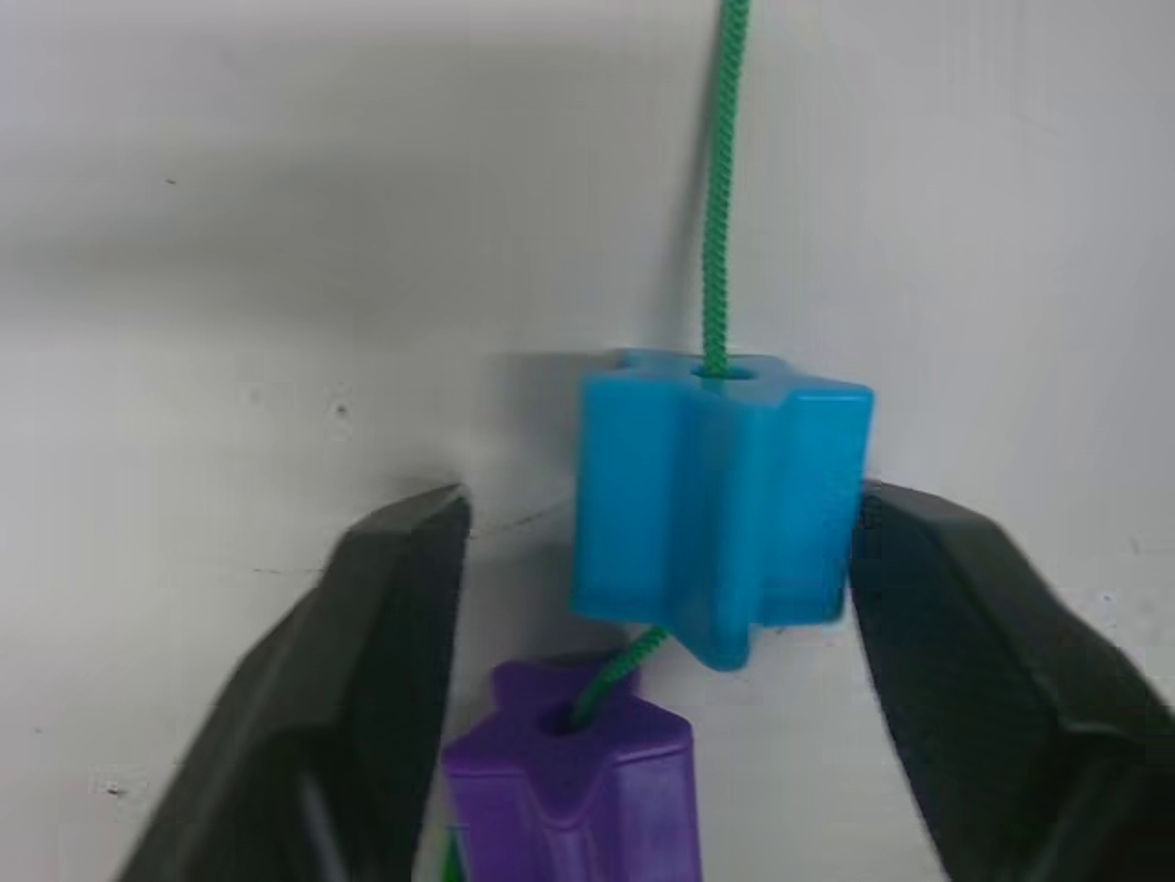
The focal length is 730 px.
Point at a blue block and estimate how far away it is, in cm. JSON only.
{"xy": [720, 486], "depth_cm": 7.5}
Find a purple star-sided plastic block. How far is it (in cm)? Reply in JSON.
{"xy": [593, 803], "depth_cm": 8.5}
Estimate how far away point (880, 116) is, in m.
0.090
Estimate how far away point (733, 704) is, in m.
0.097
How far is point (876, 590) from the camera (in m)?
0.085
